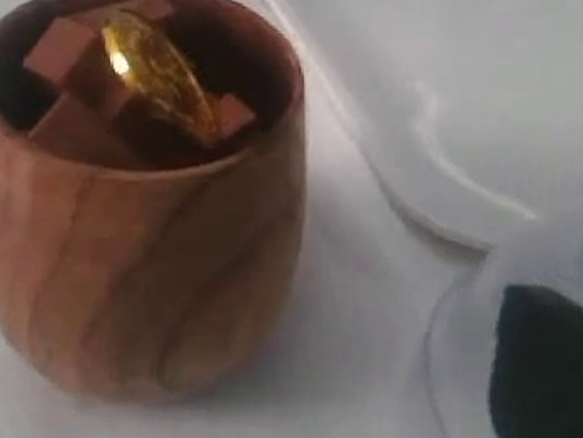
Determine whether the wooden cup at (137,283) is within 2.3 inches of the end-effector fingertips. Reply YES or NO. -> YES.
